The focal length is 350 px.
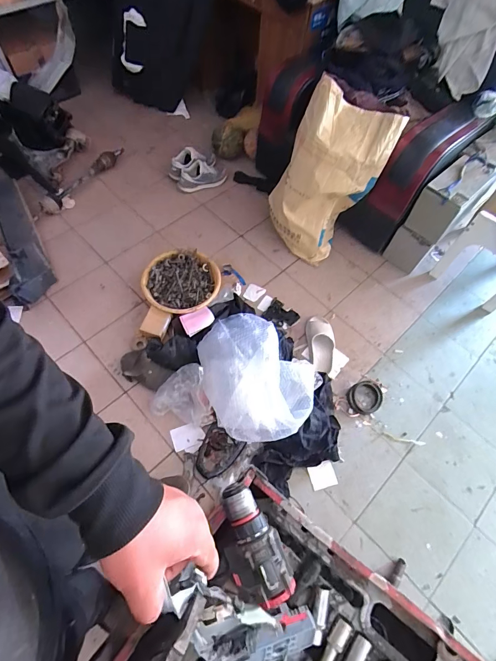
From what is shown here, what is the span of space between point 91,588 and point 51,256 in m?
1.304

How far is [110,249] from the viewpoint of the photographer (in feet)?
5.598

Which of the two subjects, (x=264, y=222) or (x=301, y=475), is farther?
(x=264, y=222)

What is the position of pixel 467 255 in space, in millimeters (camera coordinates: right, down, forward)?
(1115, -381, 1786)

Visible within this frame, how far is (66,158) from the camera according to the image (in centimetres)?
184.7

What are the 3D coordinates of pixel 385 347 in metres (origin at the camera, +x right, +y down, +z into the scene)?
(0.600, 0.074, 1.538)

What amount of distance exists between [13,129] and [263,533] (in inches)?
83.71

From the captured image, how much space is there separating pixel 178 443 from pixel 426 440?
0.943 m

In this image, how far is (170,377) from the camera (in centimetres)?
132.6

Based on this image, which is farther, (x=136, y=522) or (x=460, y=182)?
(x=460, y=182)

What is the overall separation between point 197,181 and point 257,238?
1.518ft

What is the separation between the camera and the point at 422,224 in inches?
60.06

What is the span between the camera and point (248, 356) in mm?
1251

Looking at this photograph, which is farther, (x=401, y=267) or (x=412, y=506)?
(x=401, y=267)

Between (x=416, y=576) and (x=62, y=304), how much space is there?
1.650 meters

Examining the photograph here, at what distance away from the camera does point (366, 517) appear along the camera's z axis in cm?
120.2

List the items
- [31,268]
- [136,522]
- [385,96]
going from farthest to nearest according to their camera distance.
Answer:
1. [385,96]
2. [31,268]
3. [136,522]

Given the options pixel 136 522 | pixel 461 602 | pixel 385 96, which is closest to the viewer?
pixel 136 522

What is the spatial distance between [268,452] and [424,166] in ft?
4.173

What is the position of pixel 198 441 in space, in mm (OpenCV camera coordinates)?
(-182, 407, 1288)

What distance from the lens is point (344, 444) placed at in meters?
1.318

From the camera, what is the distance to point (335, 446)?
1234mm

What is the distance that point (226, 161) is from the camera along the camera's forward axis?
1.986 metres
